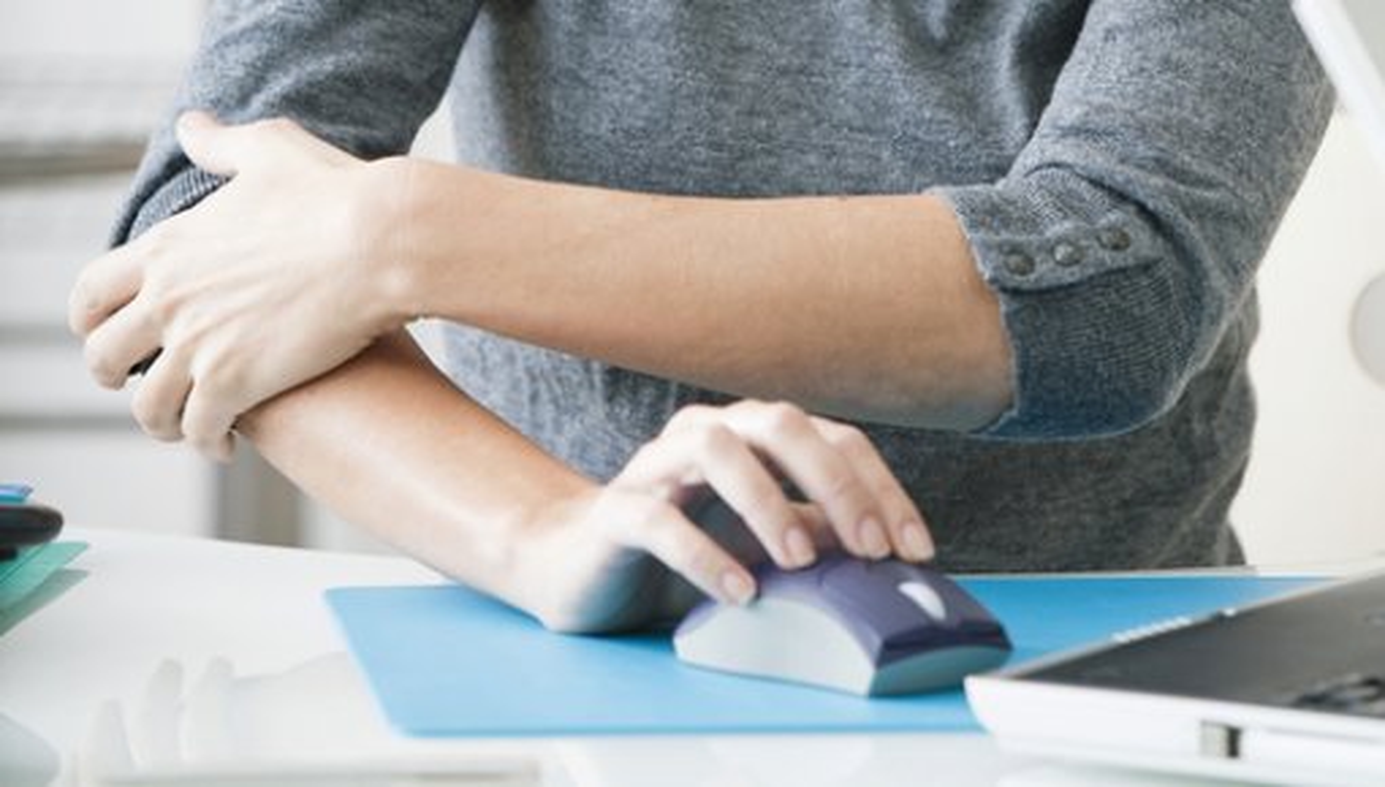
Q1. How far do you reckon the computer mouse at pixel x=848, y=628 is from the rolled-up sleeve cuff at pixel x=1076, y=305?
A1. 0.26 metres

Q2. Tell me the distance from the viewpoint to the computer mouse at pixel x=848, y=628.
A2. 1.14 metres

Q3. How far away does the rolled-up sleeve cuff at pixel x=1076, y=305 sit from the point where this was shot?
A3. 1.36 metres

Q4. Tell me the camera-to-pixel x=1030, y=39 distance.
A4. 1.52 metres

